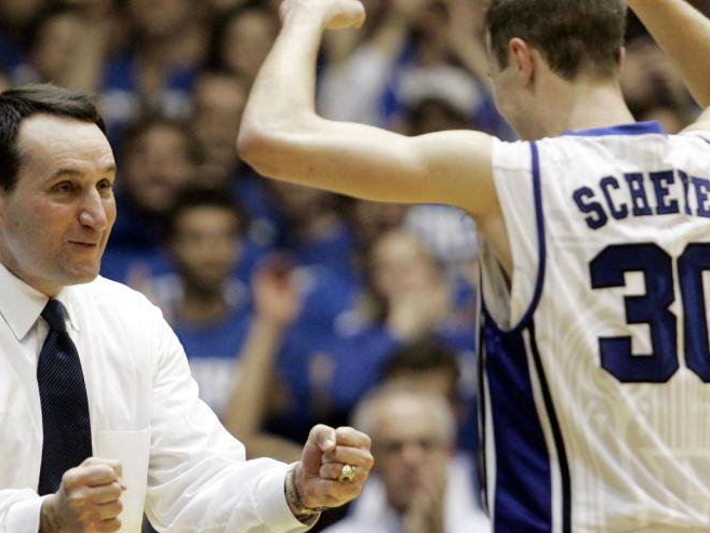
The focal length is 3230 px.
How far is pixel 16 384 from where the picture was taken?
24.9 ft

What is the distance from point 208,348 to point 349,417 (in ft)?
2.45

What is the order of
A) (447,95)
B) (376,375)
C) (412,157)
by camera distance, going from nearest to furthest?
(412,157) → (376,375) → (447,95)

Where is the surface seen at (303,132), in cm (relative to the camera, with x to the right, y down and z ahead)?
(-11, -30, 711)

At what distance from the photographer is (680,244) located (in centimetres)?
728

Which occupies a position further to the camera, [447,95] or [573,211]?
[447,95]

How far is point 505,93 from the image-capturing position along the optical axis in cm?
768

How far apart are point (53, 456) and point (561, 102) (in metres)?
1.45

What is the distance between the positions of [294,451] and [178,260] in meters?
1.36

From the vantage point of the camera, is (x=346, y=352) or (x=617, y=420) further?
(x=346, y=352)

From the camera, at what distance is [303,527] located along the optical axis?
7563 millimetres

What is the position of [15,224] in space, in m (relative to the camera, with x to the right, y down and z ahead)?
(-0.82, -0.10, 7.75)

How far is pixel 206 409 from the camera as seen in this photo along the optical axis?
8.41 metres

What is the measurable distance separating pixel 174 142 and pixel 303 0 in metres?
8.72

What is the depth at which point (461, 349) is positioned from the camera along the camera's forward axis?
15.6 m

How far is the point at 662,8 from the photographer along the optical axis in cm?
840

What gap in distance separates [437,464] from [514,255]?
20.4 feet

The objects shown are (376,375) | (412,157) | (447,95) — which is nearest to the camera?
(412,157)

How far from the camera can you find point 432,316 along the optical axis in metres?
15.7

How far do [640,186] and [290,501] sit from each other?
1.09 metres

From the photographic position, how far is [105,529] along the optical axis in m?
6.36

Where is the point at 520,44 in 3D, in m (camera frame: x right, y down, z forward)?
(0.38, -0.52, 7.51)

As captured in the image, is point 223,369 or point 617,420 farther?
point 223,369
